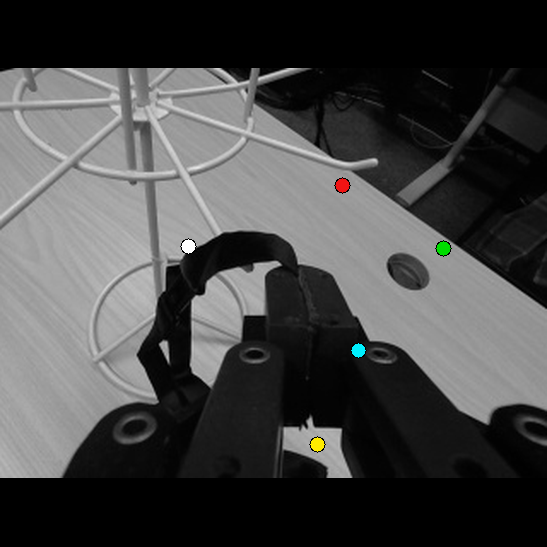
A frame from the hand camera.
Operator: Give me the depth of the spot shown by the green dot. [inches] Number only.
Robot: 17.4
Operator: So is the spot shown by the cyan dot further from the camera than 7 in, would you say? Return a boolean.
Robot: false
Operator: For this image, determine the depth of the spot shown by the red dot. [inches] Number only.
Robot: 18.5
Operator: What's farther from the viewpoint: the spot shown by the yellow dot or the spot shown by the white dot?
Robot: spot shown by the white dot
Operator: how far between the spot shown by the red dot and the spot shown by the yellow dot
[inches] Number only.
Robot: 12.2
